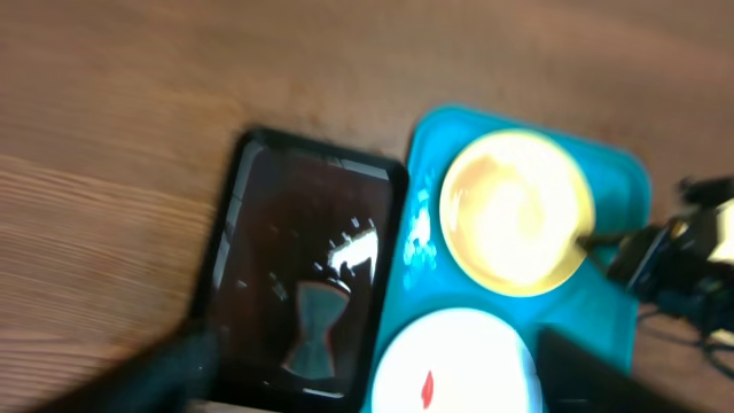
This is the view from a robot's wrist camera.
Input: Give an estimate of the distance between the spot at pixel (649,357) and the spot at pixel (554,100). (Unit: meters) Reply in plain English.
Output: The Euclidean distance from the spot at pixel (649,357) to the spot at pixel (554,100) measures 0.335 metres.
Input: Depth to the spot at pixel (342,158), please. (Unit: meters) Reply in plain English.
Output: The distance from the camera to the spot at pixel (342,158) is 0.421 metres.
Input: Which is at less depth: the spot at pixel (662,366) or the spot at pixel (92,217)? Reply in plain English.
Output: Between the spot at pixel (662,366) and the spot at pixel (92,217), the one more in the foreground is the spot at pixel (92,217).
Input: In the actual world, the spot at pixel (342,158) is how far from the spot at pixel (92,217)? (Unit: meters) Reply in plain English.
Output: distance from the spot at pixel (342,158) to the spot at pixel (92,217) is roughly 0.270 metres
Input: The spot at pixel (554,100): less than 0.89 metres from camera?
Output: Yes.
